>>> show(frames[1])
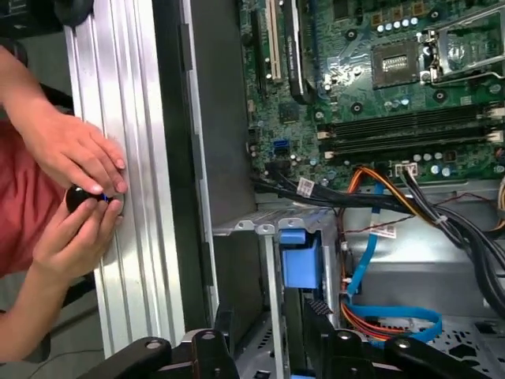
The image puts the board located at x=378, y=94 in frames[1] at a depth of 12.3in.
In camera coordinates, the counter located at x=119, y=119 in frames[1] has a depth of 17.9in.
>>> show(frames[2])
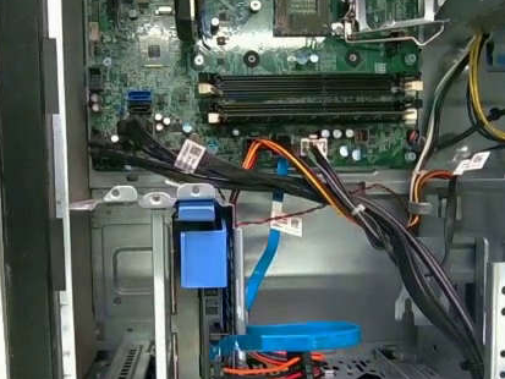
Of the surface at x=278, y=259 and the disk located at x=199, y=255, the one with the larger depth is the surface at x=278, y=259.
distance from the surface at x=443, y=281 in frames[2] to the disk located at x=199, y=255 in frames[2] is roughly 6.0in
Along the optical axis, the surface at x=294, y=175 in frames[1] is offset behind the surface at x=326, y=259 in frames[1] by 5.2in.
